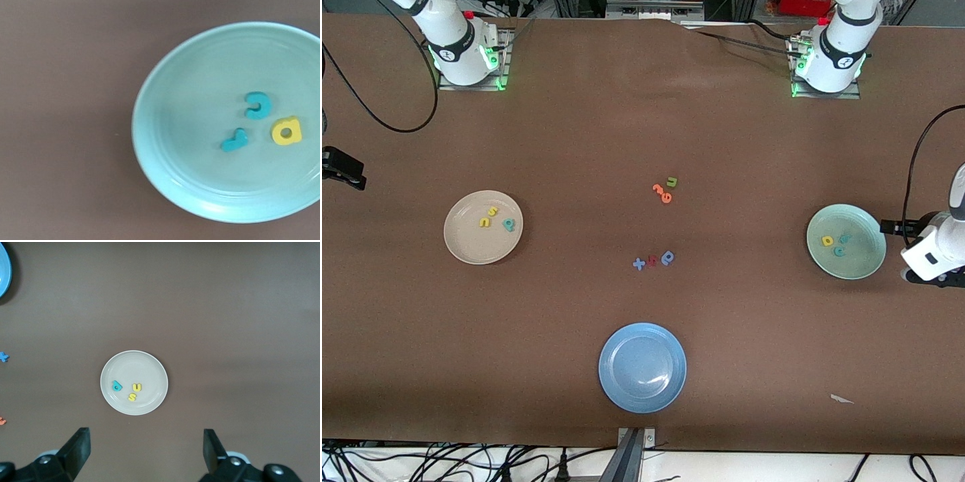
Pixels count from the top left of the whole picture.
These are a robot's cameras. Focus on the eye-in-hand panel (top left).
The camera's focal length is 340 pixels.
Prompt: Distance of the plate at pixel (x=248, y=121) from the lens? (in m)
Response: 0.308 m

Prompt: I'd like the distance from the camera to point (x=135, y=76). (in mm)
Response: 305 mm

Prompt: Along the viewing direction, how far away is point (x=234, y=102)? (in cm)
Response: 30.2 cm

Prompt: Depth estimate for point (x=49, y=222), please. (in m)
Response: 0.398 m

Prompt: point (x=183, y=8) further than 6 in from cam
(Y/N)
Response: Y

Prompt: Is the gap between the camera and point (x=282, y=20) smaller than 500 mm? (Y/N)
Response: Y

